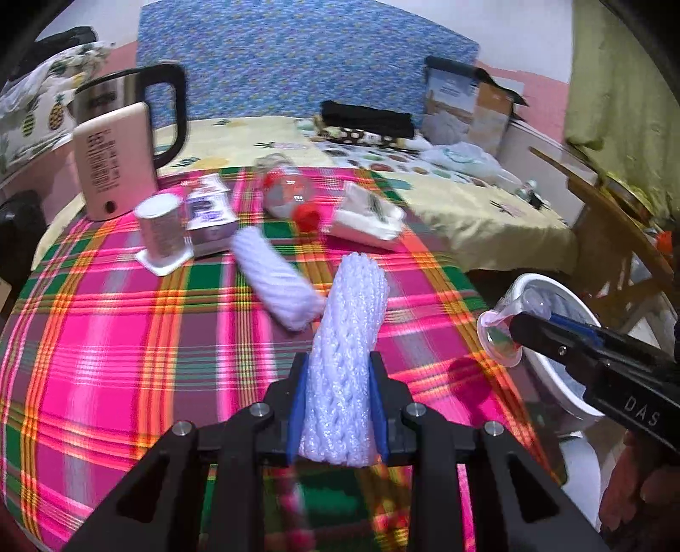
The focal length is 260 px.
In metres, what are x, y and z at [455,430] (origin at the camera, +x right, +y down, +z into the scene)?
(0.038, 0.044, 0.069)

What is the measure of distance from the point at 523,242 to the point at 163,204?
96.3 centimetres

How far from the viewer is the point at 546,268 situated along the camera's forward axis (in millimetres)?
813

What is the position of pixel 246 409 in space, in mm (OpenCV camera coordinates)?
(-30, 39, 76)

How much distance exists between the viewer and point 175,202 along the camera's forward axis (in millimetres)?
202

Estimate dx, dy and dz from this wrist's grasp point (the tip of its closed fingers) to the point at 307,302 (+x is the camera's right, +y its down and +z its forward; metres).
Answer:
(-0.021, -0.027, 0.061)

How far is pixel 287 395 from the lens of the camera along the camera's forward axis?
0.283ft

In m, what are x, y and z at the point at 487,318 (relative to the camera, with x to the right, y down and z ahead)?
(0.093, 0.016, 0.142)

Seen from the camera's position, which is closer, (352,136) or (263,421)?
(263,421)

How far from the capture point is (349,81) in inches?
40.98

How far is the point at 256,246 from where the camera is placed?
215mm

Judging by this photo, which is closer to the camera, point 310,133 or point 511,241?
point 511,241

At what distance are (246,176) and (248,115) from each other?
103.4 centimetres

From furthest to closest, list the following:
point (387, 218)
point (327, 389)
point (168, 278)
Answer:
1. point (387, 218)
2. point (168, 278)
3. point (327, 389)

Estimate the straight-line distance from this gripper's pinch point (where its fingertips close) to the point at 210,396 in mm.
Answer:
90

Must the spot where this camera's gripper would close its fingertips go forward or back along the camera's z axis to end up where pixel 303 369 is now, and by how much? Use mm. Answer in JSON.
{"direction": "back", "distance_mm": 29}

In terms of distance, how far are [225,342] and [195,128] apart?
3.942 feet

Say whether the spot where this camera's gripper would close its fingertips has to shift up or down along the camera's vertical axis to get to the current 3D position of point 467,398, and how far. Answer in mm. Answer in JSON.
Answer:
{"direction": "down", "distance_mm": 47}

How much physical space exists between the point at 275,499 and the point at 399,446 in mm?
97

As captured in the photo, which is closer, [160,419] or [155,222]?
[160,419]

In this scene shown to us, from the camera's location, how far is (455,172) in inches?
36.90

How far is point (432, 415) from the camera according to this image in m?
0.07

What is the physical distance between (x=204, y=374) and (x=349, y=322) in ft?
0.37

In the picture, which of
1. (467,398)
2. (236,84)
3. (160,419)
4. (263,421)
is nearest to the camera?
(263,421)

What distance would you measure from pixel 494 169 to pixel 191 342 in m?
1.23

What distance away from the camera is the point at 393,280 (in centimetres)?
25.5

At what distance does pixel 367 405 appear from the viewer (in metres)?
0.09
